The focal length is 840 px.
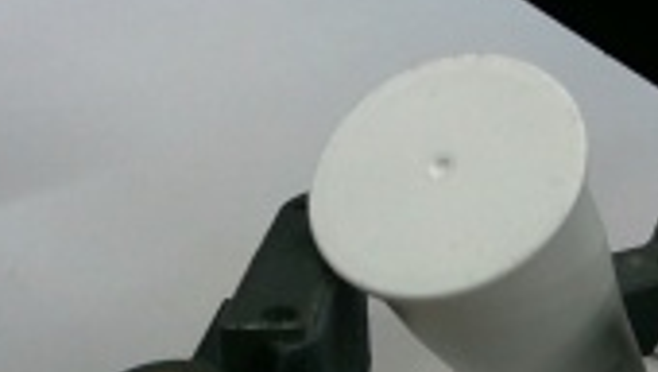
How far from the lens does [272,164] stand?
1.012ft

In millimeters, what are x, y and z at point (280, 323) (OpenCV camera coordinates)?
(-4, 12, 76)

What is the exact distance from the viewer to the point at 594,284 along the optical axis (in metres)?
0.086

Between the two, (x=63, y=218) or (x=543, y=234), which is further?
(x=63, y=218)

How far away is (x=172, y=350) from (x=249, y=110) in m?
0.123

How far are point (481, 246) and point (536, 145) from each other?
0.038ft

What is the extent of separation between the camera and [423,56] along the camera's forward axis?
40.9 cm

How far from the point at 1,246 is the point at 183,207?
0.180 feet

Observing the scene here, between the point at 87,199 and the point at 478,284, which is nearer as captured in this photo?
the point at 478,284

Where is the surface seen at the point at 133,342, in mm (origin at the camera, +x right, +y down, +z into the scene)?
(-50, 42, 232)

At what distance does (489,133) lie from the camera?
82 mm

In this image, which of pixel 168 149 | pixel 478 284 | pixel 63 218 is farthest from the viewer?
pixel 168 149

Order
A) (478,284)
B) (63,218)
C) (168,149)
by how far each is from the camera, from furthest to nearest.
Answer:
(168,149), (63,218), (478,284)

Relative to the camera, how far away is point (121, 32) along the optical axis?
0.347 metres

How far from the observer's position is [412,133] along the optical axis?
0.280 feet

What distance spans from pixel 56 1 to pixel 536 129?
307 mm

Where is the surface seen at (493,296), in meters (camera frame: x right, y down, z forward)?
(0.015, 0.010, 0.075)

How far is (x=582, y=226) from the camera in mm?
78

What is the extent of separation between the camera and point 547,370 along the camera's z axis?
0.321ft

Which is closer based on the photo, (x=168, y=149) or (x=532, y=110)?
(x=532, y=110)

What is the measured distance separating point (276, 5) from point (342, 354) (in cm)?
33.8

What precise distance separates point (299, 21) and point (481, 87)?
12.71 inches

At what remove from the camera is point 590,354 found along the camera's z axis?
0.098 m
